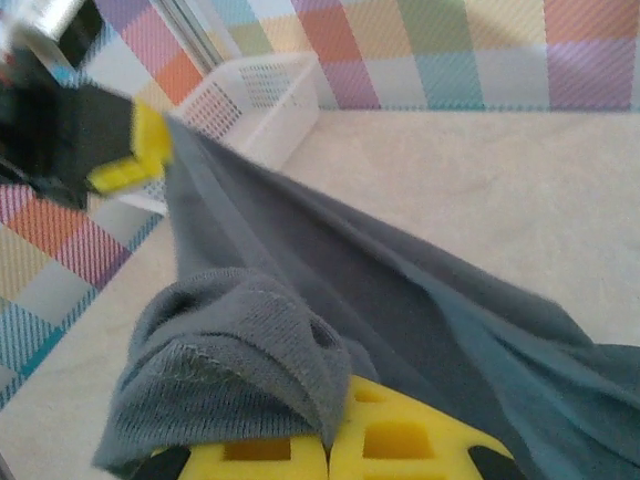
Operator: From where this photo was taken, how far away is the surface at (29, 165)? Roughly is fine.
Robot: 9 in.
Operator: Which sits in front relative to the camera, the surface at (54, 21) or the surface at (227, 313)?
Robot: The surface at (227, 313).
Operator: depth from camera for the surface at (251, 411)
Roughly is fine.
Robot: 3 in.
